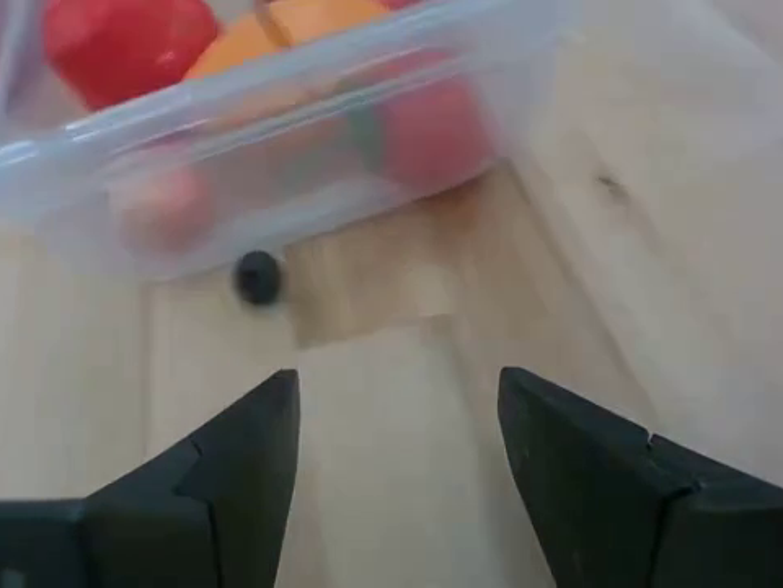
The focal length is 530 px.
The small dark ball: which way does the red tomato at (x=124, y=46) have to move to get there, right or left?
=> right
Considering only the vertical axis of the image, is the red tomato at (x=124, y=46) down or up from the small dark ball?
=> up
